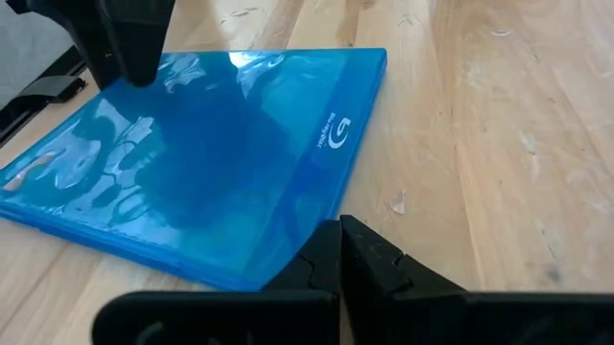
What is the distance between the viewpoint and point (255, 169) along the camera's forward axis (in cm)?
14.0

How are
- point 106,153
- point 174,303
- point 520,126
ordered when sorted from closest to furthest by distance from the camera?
point 174,303
point 520,126
point 106,153

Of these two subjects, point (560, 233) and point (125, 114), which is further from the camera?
point (125, 114)

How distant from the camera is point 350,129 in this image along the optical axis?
148 millimetres

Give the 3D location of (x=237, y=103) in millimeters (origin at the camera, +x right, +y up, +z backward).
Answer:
(-41, 39, -176)

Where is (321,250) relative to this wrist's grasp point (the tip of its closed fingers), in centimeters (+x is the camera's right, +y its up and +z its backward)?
(-0.8, 0.0, 3.3)

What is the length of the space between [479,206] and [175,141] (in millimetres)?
148

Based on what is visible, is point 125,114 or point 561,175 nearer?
point 561,175

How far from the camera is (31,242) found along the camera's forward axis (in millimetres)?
158

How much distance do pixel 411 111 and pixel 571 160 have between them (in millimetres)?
73

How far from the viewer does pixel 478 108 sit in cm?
15.9

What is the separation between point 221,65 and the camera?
8.15 inches

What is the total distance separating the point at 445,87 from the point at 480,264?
0.347 ft

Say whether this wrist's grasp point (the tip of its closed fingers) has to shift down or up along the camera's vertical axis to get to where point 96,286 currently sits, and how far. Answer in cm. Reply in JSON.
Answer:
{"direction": "down", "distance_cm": 3.0}

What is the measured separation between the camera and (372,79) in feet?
0.56

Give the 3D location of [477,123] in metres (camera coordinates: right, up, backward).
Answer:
(0.082, 0.025, -0.153)

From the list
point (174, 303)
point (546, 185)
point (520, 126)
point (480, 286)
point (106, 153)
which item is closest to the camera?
point (174, 303)

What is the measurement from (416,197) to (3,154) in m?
0.27

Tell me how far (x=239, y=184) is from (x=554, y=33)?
0.680 feet

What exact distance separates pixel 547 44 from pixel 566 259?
141mm

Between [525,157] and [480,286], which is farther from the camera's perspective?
[525,157]

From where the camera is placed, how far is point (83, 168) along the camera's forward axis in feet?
0.54

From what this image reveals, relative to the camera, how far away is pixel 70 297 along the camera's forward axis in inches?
5.26

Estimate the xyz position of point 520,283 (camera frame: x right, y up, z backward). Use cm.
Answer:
(6.9, -3.6, -10.2)

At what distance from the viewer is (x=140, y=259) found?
0.423 feet

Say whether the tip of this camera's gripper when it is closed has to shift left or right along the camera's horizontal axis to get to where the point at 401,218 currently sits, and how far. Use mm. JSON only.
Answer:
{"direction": "right", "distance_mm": 27}

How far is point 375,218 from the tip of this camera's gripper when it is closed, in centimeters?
2.7
